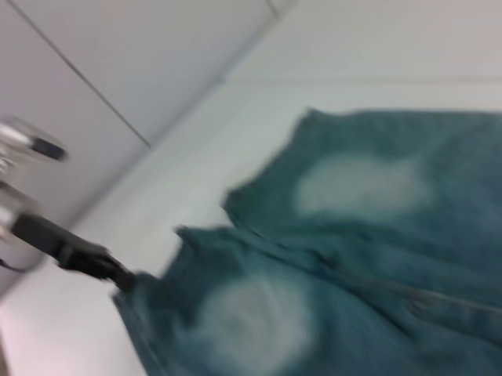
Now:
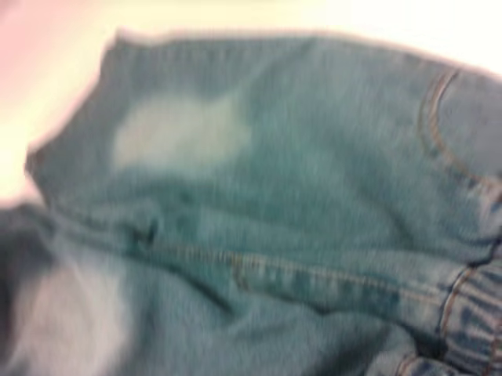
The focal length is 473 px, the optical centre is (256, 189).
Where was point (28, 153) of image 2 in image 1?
[227, 194]
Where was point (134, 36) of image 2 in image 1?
[321, 110]
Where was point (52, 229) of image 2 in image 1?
[247, 249]
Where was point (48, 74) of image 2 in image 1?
[243, 136]
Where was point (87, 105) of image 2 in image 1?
[277, 160]
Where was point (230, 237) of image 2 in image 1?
[409, 272]
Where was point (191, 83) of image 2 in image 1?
[373, 147]
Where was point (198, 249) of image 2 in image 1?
[377, 278]
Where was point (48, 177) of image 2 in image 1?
[240, 213]
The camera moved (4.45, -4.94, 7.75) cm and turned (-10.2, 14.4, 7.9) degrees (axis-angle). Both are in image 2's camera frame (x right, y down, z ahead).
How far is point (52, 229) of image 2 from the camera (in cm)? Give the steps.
Match in image 1: (247, 249)
Lens distortion: small
Without the rotation = (247, 249) rotated by (10.2, -14.4, -7.9) degrees = (128, 174)
Parallax in x = 128 - 52 = 76 px
Pixels from centre = 128 - 256 = -128 px
Depth = (focal length × move right - pixels from centre × move ahead) / parallax = (473 × 4.45 - (-128) × 7.75) / 76 = (2104.85 - (-992)) / 76 = 3096.85 / 76 = 40.7 cm
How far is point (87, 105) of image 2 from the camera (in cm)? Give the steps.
Match in image 1: (277, 160)
Lens distortion: small
Without the rotation = (277, 160) rotated by (10.2, -14.4, -7.9) degrees = (145, 78)
Parallax in x = 145 - 87 = 58 px
Pixels from centre = 145 - 256 = -111 px
Depth = (focal length × move right - pixels from centre × move ahead) / parallax = (473 × 4.45 - (-111) × 7.75) / 58 = (2104.85 - (-860.25)) / 58 = 2965.1 / 58 = 51.1 cm
